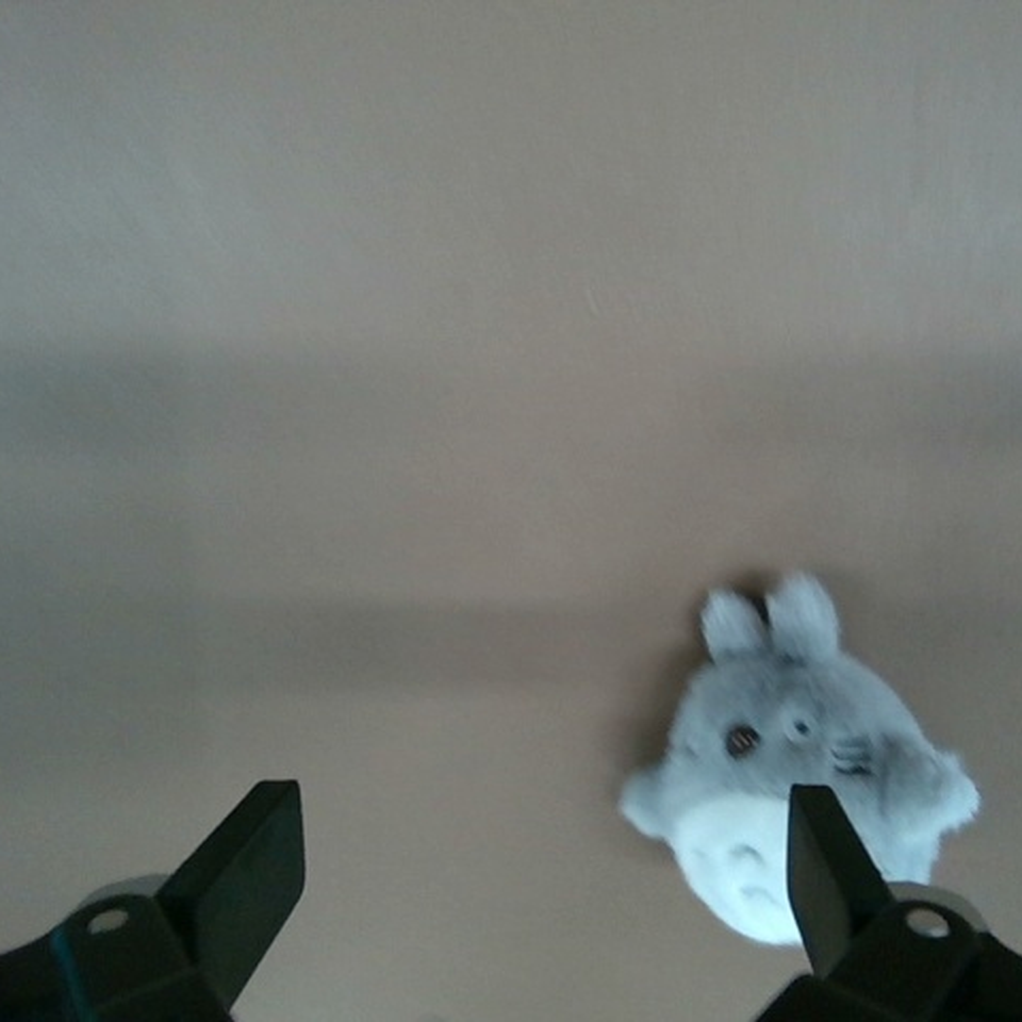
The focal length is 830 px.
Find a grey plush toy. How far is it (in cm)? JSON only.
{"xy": [786, 712], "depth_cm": 24.1}
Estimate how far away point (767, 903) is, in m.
0.241
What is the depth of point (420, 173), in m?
0.246
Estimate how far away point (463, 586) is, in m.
0.279
